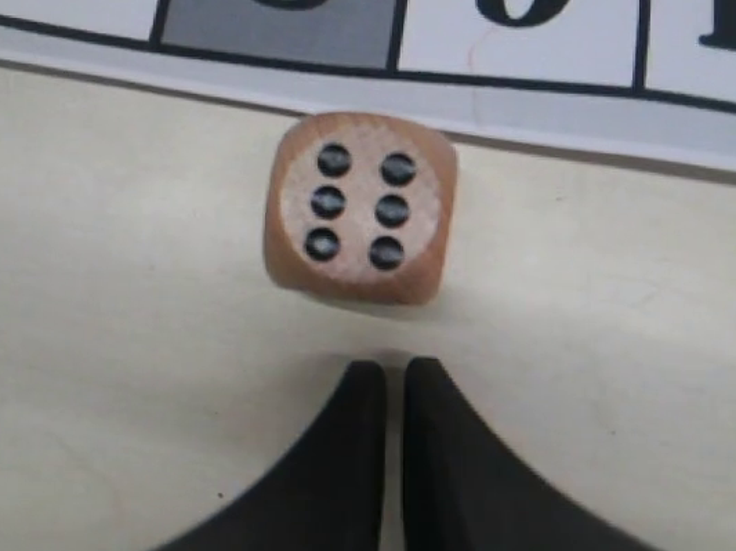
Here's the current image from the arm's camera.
Operator: Which one is more in the foreground, the spot at pixel column 359, row 471 or the tan wooden die located at column 356, row 214?
Robot: The spot at pixel column 359, row 471.
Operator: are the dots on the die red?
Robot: no, they're black
Operator: Estimate the distance that separates the spot at pixel column 617, row 535 and the tan wooden die located at column 356, row 214.
Robot: I get 0.057 metres.
Operator: In the actual world, the spot at pixel column 720, row 460 is how far from the spot at pixel column 633, row 424?
Robot: It's about 0.017 metres.
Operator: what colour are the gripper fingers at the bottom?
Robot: black
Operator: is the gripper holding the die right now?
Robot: no, it's empty
